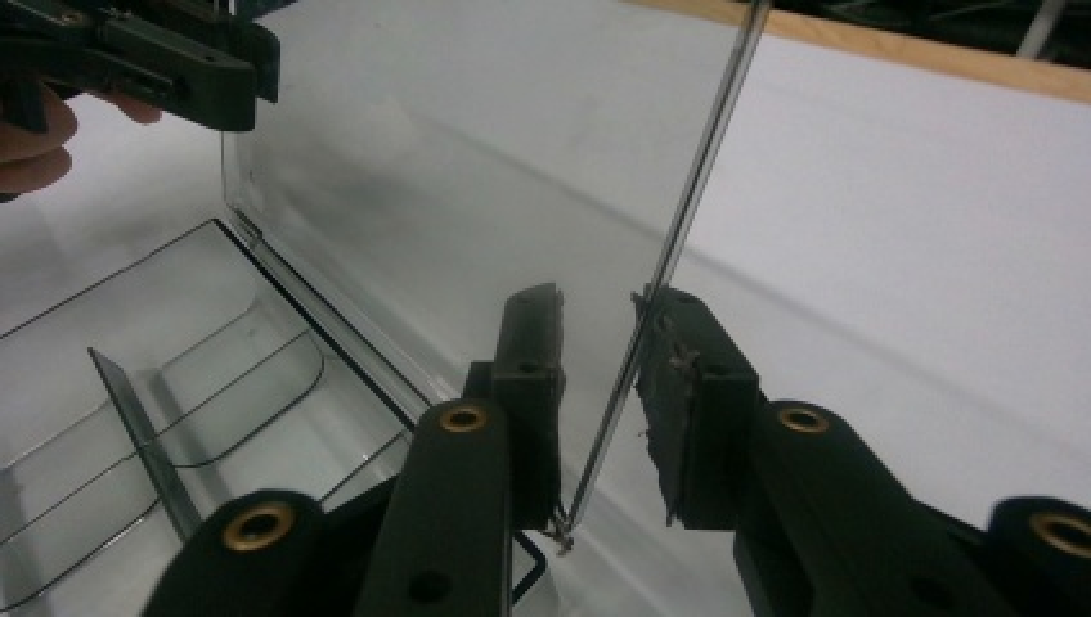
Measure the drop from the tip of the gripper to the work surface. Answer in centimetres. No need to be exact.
The drop is 7 centimetres.
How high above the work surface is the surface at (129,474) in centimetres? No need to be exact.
It's 0 centimetres up.
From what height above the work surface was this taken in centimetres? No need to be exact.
It's 16 centimetres up.
